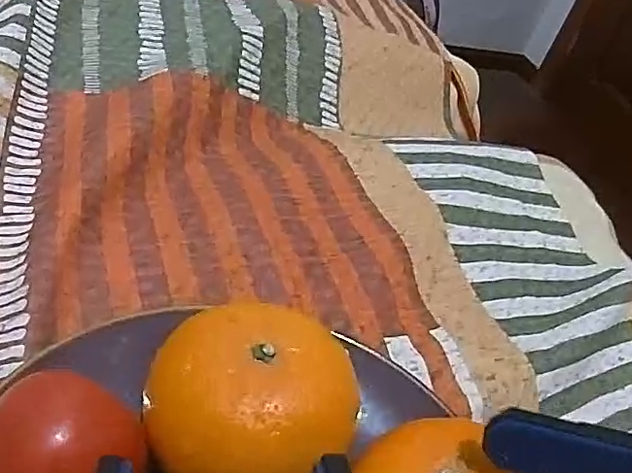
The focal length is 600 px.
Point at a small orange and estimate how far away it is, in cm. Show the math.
Position in the image: (252, 388)
Endpoints: (145, 388), (355, 426)
Span in pixels = sqrt((355 - 145)^2 + (426 - 388)^2) = 213 px
True span: about 6.2 cm
Distance = focal length * true span / span in pixels = 600 * 6.2 / 213 = 17.5 cm
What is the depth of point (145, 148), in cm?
27.0
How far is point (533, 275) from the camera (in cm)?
29.1
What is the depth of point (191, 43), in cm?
33.3
